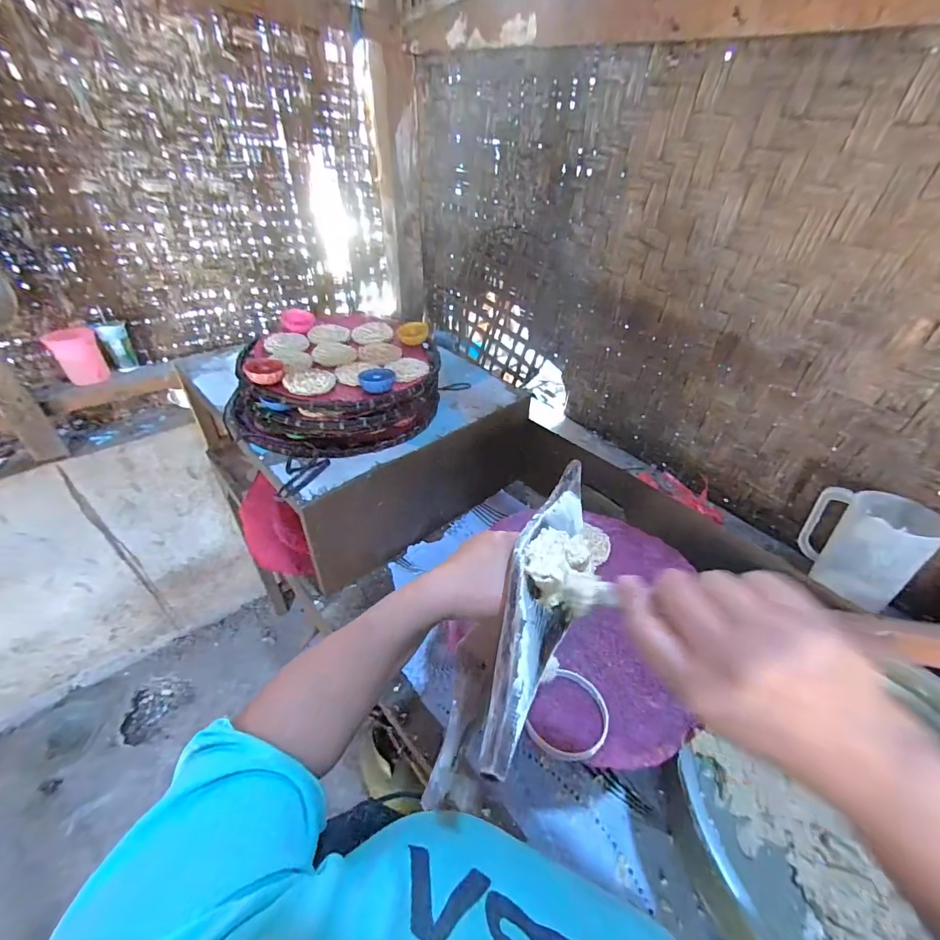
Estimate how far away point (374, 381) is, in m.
0.70
